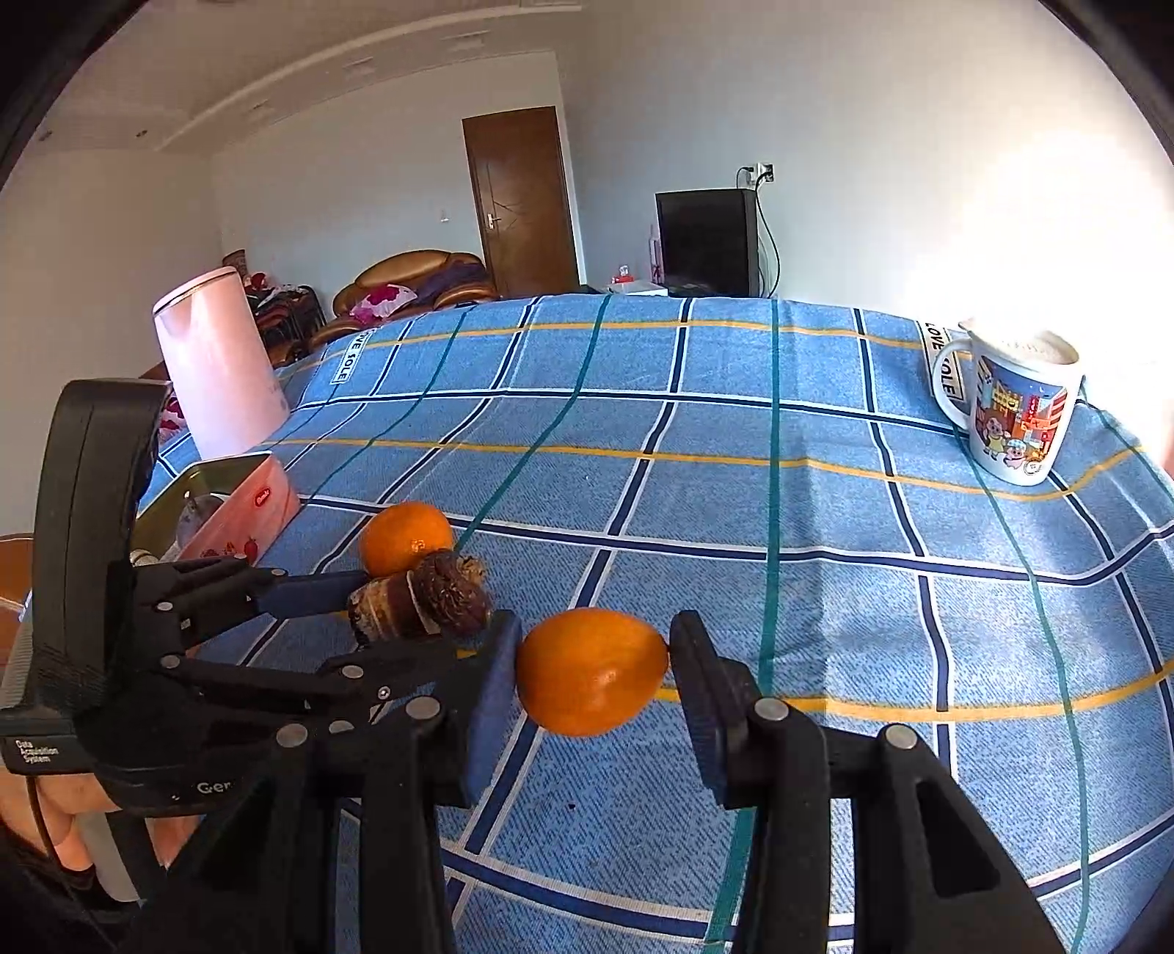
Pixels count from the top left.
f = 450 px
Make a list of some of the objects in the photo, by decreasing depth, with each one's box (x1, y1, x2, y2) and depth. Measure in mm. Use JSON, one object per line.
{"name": "brown wooden door", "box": [464, 107, 580, 298], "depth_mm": 3359}
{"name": "brown leather sofa", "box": [269, 250, 500, 367], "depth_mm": 3164}
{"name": "pink pillow", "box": [349, 283, 417, 327], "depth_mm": 2973}
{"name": "black television", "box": [657, 188, 761, 297], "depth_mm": 1482}
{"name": "pink rectangular container", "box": [132, 452, 300, 564], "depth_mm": 246}

